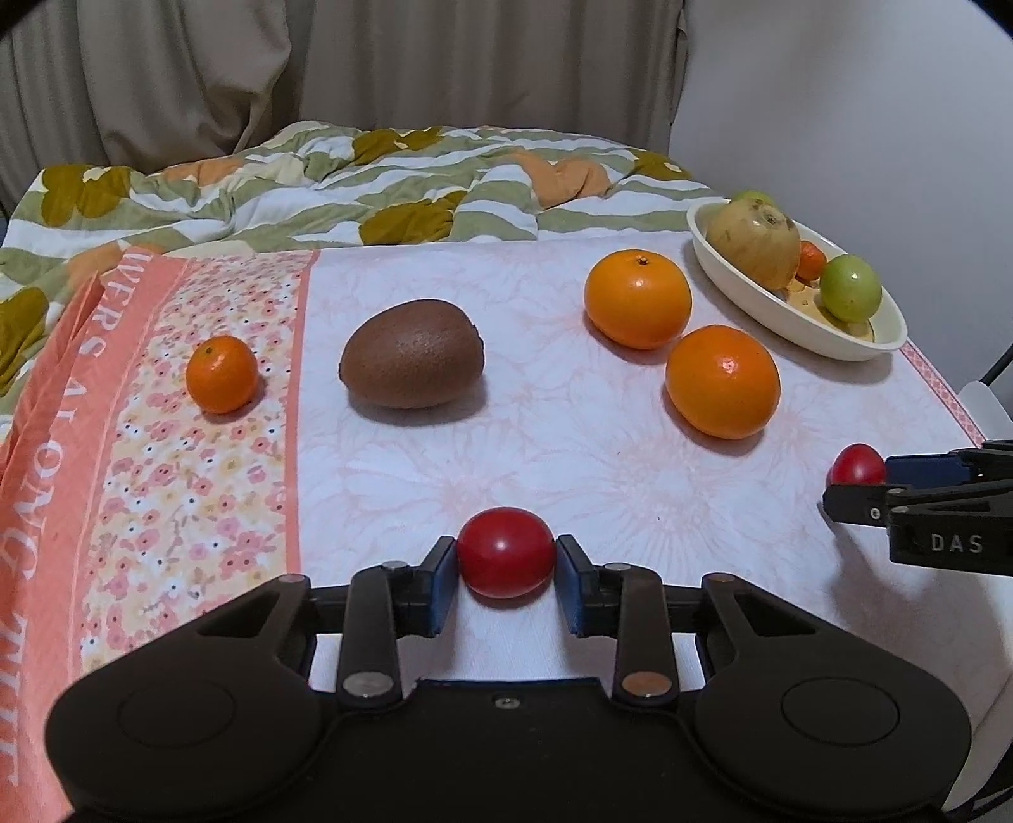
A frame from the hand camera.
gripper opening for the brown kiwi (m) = 0.062
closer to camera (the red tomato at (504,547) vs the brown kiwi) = red tomato
